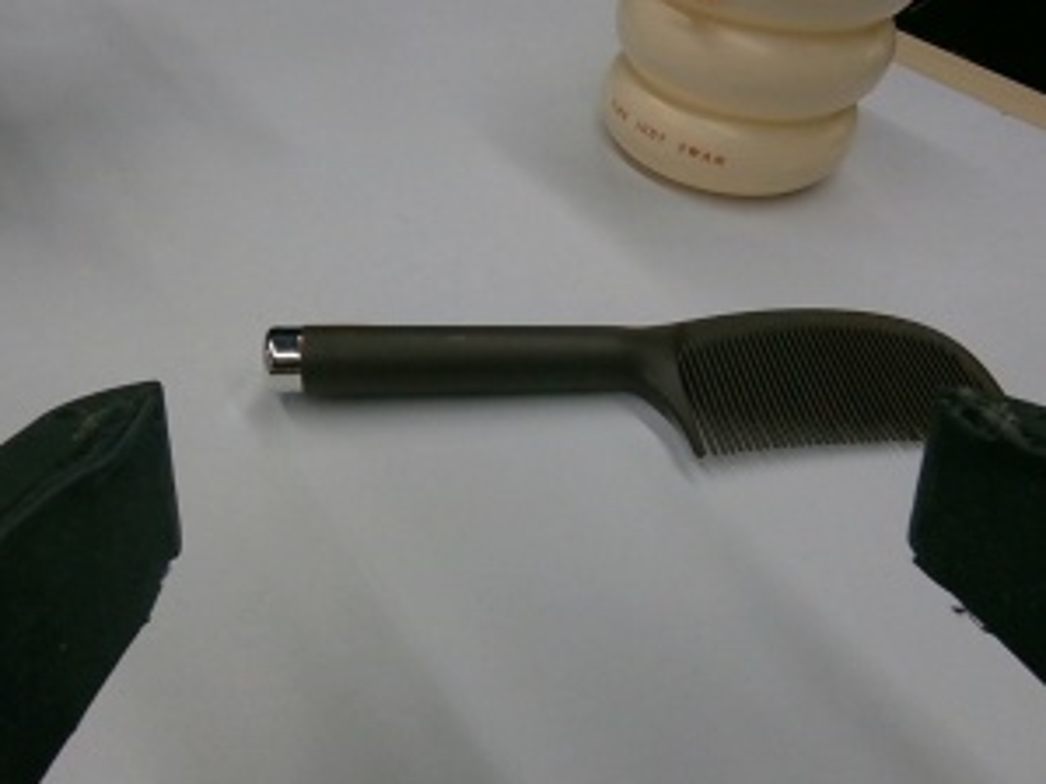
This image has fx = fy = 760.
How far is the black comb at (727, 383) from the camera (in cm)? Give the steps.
Real span ≈ 17.5 cm
Edge pixels: (408, 395), (988, 374)
Span in the image = sqrt((988 - 408)^2 + (395 - 374)^2) = 580 px
Distance = focal length * real span / span in the image = 760 * 17.5 / 580 = 22.9 cm
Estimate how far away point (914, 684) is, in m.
0.168
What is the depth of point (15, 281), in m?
0.242
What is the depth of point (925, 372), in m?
0.226
